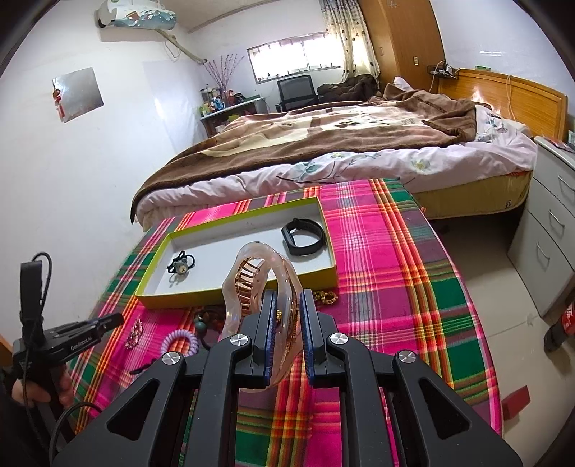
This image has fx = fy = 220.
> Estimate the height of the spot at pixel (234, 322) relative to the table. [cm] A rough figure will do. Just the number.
9
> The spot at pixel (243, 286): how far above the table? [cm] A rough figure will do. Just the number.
10
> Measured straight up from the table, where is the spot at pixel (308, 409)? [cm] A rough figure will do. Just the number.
0
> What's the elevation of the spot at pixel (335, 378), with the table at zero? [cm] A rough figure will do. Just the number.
13
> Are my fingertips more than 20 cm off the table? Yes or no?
no
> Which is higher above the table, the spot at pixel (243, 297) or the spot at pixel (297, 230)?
spot at pixel (243, 297)
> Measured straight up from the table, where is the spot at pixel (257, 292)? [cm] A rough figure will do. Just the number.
10
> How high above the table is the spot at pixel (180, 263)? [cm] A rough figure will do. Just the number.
2
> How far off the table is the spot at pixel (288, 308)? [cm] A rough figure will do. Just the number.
10
